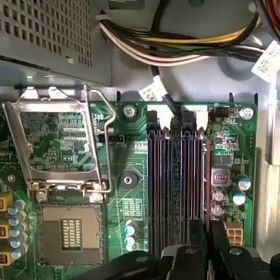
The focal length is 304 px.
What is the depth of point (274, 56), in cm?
15.9
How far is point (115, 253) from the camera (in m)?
0.201
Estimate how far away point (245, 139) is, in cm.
19.1
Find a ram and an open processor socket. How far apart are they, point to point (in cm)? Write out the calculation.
Ram: pixel (206, 189), depth ≈ 18.8 cm
Open processor socket: pixel (71, 228), depth ≈ 19.7 cm
Gap in the image plane ≈ 9.1 cm
Depth gap = 19.7 - 18.8 = 0.9 cm
Distance = √(gap in the image plane² + depth gap²) = √(9.1² + 0.9²) = 9.1 cm
